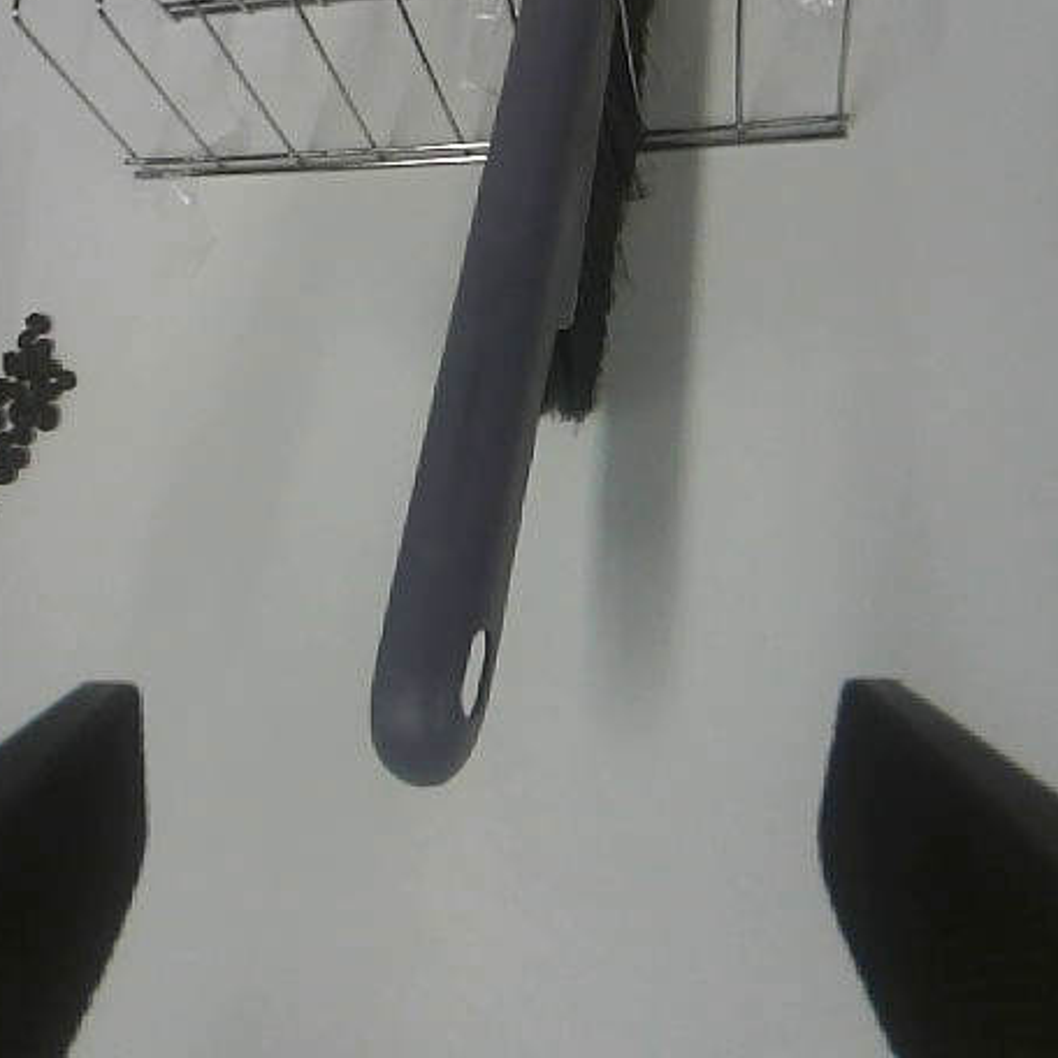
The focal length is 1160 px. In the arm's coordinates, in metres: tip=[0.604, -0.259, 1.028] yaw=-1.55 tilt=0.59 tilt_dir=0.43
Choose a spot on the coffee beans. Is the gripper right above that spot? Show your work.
Coffee beans: pixel (24, 409)
Spot straight below the gripper: (686, 690)
Offset right in the picture: about -0.275 m
Offset up in the picture: about 0.116 m
Picture right, in the arm's axes = (cos(yaw), sin(yaw)) = (cos(-1.55), sin(-1.55)) = (0.021, -1.000)
Picture up, in the arm's axes = (-sin(yaw), cos(yaw)) = (1.000, 0.021)
Move = offset right * picture right + offset up * picture up = -0.275 * (0.021, -1.000) + 0.116 * (1.000, 0.021) = (0.110, 0.277) m
New position = tip + move = (0.604, -0.259) + (0.110, 0.277) = (0.714, 0.018) m
Distance to move = sqrt(0.110^2 + 0.277^2) = 0.298 m
Lined up (within 0.02 m)? 0.298 >= 0.02, so no
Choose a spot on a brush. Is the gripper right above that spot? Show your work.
Brush: pixel (486, 409)
Spot straight below the gripper: (686, 690)
Offset right in the picture: about -0.041 m
Offset up in the picture: about 0.076 m
Picture right, in the arm's axes = (cos(yaw), sin(yaw)) = (cos(-1.55), sin(-1.55)) = (0.021, -1.000)
Picture up, in the arm's axes = (-sin(yaw), cos(yaw)) = (1.000, 0.021)
Move = offset right * picture right + offset up * picture up = -0.041 * (0.021, -1.000) + 0.076 * (1.000, 0.021) = (0.075, 0.043) m
New position = tip + move = (0.604, -0.259) + (0.075, 0.043) = (0.679, -0.216) m
Distance to move = sqrt(0.075^2 + 0.043^2) = 0.086 m
Lined up (within 0.02 m)? 0.086 >= 0.02, so no
